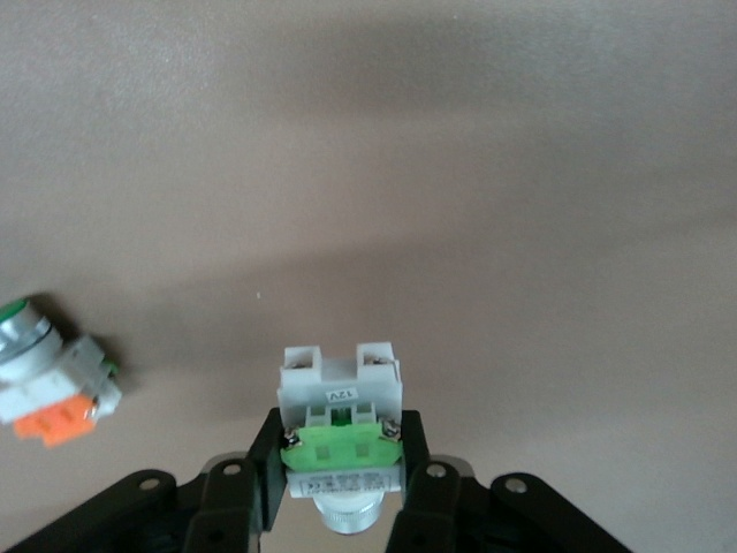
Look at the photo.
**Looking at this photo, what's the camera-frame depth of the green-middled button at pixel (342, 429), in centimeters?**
12.8 cm

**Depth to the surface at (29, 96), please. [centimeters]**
16.8 cm

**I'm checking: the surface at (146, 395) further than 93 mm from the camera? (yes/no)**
yes

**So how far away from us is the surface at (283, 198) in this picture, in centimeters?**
19.8 cm

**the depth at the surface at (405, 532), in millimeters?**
87 mm

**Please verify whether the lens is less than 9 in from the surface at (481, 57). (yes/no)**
yes

